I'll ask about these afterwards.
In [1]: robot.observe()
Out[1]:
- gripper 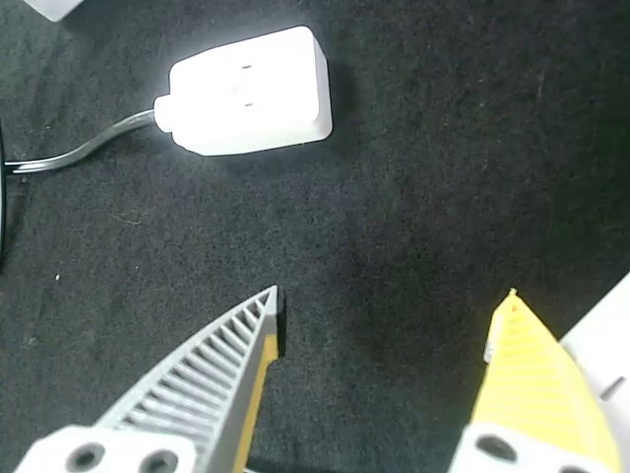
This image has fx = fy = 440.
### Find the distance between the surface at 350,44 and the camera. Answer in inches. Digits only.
5.0

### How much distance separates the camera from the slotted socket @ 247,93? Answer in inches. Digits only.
4.6

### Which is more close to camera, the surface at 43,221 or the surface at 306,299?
surface at 306,299

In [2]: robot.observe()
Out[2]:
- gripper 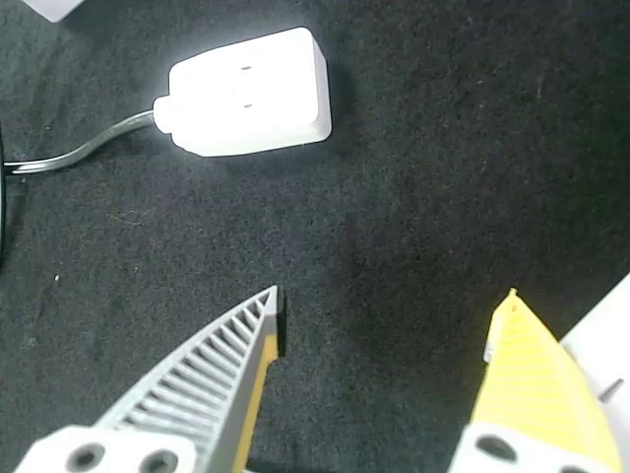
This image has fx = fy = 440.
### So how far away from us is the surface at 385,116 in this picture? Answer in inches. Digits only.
4.8

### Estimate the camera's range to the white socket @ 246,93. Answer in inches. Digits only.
4.6

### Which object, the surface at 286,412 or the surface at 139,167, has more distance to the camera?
surface at 139,167

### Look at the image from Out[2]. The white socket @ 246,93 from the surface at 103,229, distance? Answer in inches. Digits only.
2.9

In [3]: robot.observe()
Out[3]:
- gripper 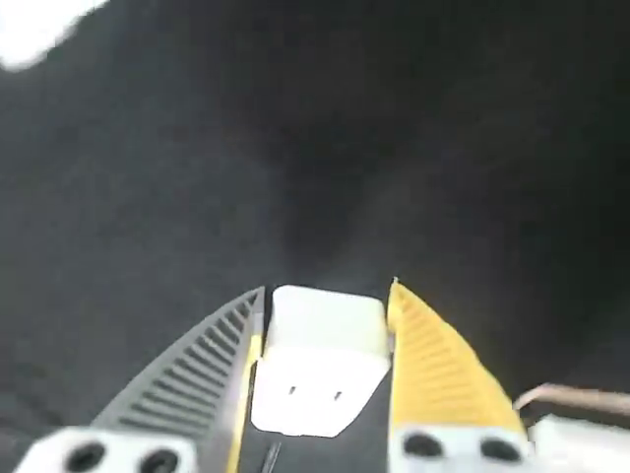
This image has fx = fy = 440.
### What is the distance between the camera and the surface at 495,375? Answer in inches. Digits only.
7.1

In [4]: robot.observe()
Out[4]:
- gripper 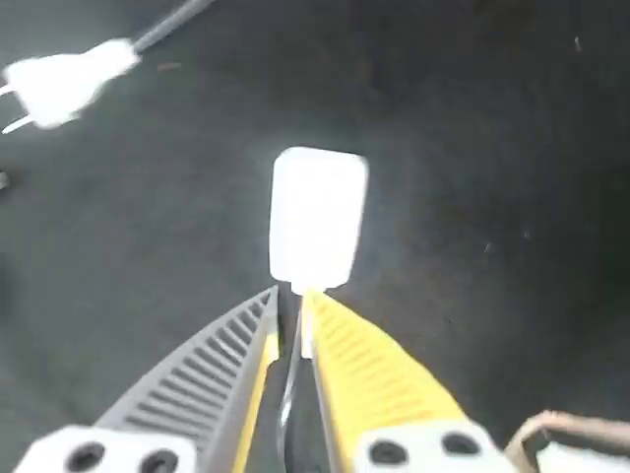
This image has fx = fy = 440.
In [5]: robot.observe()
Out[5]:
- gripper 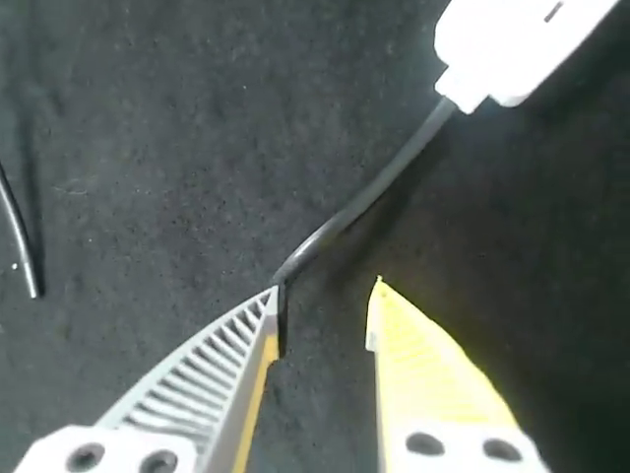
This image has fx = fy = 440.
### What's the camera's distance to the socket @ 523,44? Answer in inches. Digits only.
3.8

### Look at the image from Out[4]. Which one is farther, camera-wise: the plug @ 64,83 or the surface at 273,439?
surface at 273,439

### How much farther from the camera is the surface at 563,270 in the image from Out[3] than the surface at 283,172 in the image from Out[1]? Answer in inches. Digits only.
1.3

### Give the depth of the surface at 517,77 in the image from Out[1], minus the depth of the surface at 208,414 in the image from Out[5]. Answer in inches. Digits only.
1.3

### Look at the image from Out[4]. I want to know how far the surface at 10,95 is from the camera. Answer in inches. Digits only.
6.7

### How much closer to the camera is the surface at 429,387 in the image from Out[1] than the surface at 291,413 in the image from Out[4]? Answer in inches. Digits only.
3.3

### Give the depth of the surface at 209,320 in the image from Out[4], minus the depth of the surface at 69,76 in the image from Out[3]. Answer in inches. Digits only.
1.7

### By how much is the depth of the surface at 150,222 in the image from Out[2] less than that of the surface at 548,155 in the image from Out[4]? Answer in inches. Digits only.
1.1

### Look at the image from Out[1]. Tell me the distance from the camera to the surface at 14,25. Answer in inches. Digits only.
6.8

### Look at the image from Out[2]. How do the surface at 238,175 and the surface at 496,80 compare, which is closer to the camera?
surface at 496,80

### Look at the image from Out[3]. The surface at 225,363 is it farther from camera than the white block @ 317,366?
No.

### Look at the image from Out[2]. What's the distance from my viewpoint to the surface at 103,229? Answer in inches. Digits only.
5.9

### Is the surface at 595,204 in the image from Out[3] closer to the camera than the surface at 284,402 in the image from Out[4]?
Yes.

